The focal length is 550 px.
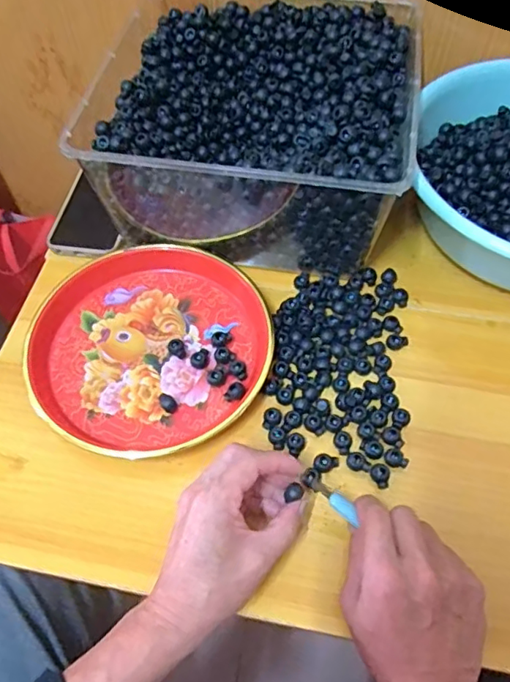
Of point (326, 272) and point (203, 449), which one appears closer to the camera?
point (203, 449)

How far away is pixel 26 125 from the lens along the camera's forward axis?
77.4cm

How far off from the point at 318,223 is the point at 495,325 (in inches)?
7.69

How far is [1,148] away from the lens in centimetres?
82.4

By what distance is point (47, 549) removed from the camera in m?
0.43

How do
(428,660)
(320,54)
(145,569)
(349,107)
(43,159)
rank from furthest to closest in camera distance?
(43,159) > (320,54) > (349,107) > (145,569) > (428,660)

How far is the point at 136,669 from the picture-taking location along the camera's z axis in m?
0.33

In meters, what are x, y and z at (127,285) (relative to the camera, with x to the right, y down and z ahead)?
(-0.126, -0.055, 0.543)

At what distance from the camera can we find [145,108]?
0.52m

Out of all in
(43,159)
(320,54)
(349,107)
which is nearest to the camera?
(349,107)

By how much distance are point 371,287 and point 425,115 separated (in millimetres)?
185

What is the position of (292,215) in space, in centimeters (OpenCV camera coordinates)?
(3.2, -10.9, 47.8)

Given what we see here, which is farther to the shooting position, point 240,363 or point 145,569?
point 240,363

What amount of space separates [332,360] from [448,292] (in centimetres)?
14.1

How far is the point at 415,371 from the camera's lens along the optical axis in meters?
0.49

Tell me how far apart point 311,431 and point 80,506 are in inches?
7.81

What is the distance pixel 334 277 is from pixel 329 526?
234mm

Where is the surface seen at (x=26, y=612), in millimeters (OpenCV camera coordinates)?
(-213, 252, 512)

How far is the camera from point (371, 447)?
0.46m

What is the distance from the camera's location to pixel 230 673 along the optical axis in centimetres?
76.9

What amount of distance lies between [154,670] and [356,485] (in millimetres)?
200

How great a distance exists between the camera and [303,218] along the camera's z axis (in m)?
0.48
